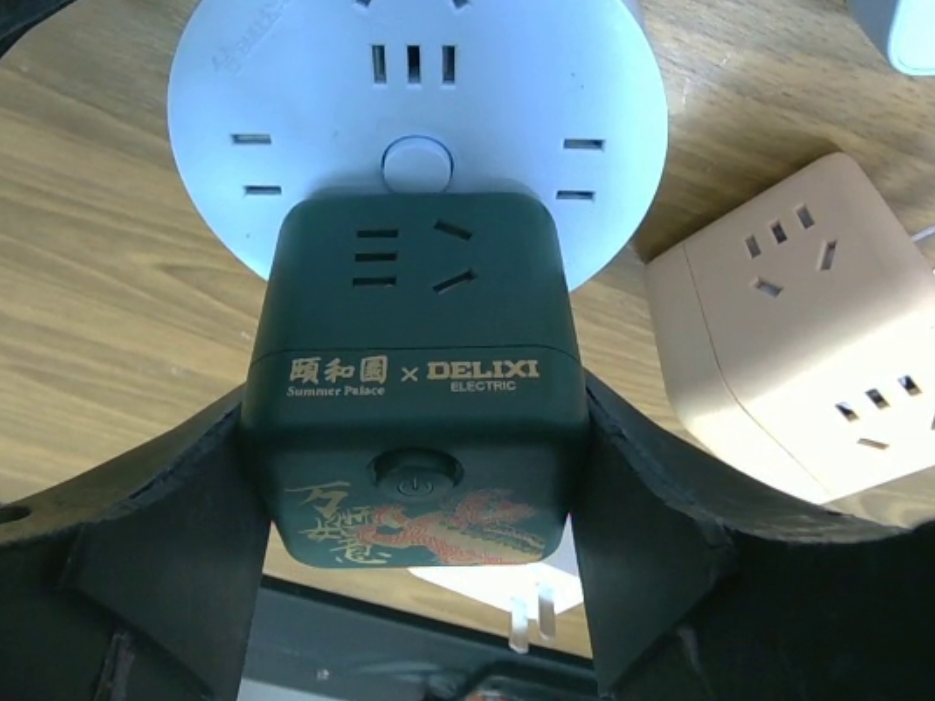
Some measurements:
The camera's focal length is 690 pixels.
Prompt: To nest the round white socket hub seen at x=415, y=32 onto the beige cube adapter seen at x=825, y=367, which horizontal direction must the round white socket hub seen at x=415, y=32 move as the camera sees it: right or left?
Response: right

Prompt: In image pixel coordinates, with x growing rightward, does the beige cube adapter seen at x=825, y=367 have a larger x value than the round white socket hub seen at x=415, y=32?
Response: yes

